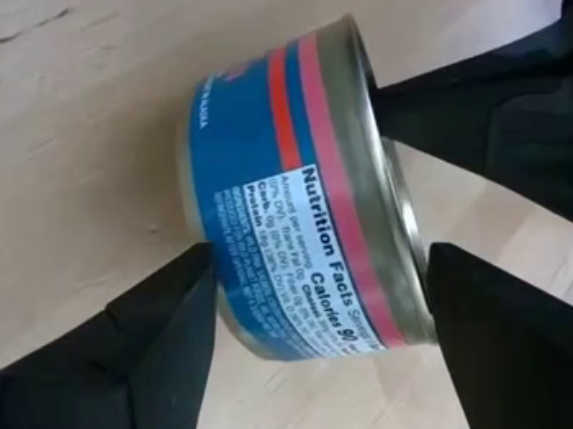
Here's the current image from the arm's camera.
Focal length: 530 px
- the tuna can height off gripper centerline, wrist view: Up: 12 mm
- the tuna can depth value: 109 mm
